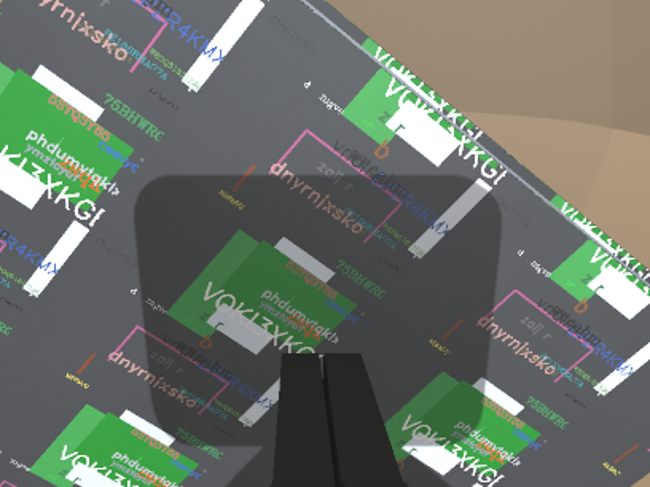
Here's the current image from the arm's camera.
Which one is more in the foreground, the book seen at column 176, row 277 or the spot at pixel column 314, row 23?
The spot at pixel column 314, row 23 sits closer.
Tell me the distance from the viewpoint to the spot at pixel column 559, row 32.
I'd estimate 15.6 centimetres.
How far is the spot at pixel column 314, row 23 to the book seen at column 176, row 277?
roughly 5.2 centimetres
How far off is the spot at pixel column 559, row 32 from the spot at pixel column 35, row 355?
11.5 centimetres
